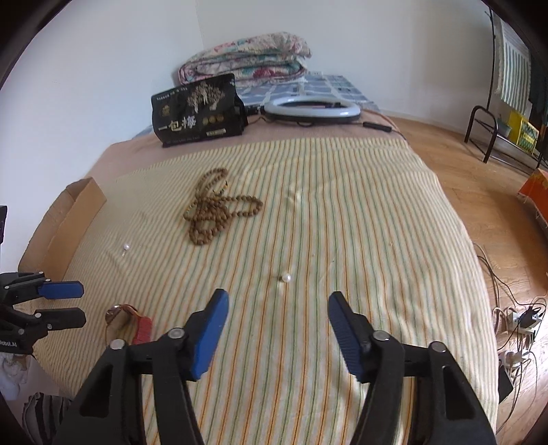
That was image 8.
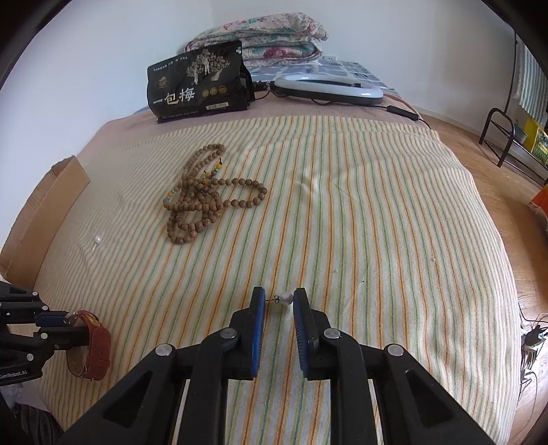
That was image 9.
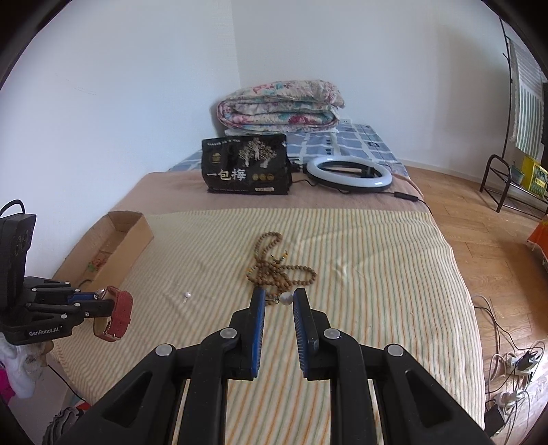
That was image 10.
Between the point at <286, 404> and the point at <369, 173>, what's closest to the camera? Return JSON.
{"value": "point at <286, 404>"}
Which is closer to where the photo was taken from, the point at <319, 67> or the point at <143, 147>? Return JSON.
{"value": "point at <143, 147>"}
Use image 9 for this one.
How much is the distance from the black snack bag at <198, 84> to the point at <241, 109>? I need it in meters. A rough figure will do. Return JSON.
{"value_m": 0.11}
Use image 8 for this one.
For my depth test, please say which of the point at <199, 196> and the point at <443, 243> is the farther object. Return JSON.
{"value": "point at <199, 196>"}
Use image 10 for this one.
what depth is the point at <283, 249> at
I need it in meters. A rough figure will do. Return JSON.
{"value_m": 0.36}
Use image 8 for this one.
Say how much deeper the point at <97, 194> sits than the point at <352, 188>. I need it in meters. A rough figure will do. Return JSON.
{"value_m": 0.06}
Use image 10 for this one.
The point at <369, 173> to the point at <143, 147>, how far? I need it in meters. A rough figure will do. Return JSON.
{"value_m": 0.86}
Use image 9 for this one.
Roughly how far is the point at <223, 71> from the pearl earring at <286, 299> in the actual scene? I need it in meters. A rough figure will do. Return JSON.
{"value_m": 0.40}
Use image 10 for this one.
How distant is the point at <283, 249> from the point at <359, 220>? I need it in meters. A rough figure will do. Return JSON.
{"value_m": 0.17}
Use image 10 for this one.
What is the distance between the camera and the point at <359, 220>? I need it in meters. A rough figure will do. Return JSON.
{"value_m": 0.41}
